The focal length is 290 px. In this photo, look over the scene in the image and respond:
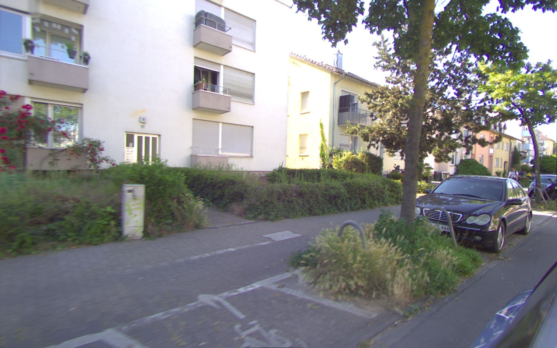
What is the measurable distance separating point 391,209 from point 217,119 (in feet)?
37.1

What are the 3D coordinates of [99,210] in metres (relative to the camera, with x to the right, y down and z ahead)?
(-3.02, 0.65, 4.97)

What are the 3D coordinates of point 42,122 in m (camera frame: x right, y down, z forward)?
(-7.74, -1.53, 9.59)

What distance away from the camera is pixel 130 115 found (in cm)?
1187

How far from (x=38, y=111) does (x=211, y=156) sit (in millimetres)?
6377

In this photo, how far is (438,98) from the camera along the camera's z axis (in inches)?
634

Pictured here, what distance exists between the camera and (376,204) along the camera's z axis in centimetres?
1045

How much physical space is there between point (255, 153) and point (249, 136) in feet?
3.21

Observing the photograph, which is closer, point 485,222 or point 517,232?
point 485,222

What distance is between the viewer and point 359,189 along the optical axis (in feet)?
32.5

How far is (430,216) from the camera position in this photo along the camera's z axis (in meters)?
5.39

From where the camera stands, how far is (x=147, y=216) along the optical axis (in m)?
5.58

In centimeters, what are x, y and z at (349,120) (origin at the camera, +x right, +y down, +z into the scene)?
(519, -338, 1998)

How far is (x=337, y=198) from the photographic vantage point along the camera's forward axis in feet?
30.0

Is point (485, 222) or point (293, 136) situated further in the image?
point (293, 136)

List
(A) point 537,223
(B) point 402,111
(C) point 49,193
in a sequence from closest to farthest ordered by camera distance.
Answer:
(C) point 49,193
(A) point 537,223
(B) point 402,111

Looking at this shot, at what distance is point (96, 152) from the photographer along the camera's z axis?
36.1 feet

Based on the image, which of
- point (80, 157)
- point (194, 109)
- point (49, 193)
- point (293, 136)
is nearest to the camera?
point (49, 193)

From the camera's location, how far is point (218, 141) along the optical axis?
14.7m

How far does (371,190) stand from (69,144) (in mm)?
10422

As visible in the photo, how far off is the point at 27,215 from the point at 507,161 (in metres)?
70.7

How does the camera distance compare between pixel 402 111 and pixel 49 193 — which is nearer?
pixel 49 193

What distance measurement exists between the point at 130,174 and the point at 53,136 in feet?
25.1
